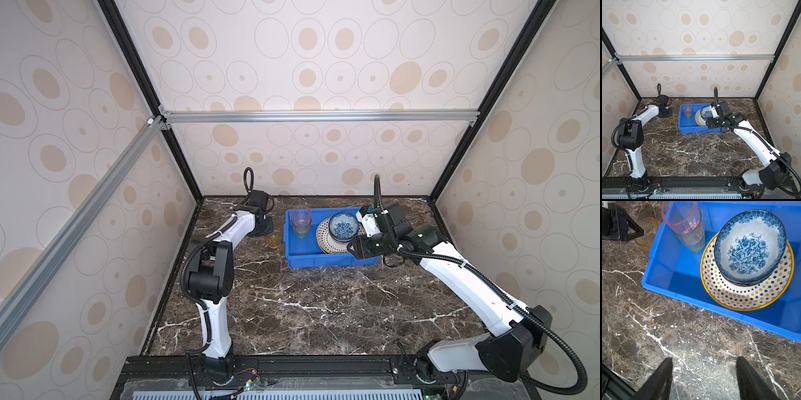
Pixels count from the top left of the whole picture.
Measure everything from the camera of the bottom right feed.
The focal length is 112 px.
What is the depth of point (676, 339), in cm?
33.9
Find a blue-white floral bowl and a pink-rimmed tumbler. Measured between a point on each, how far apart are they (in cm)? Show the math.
Blue-white floral bowl: at (750, 247), depth ≈ 23.5 cm
Pink-rimmed tumbler: at (683, 223), depth ≈ 24.5 cm
Difference across the image ≈ 15.4 cm
Depth difference = 24.5 − 23.5 = 1.0 cm
Distance = √(difference across the image² + depth difference²) = √(15.4² + 1.0²) = 15.4 cm
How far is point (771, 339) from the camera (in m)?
0.275
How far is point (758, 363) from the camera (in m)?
0.275
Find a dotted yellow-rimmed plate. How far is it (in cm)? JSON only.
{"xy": [744, 297], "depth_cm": 27.1}
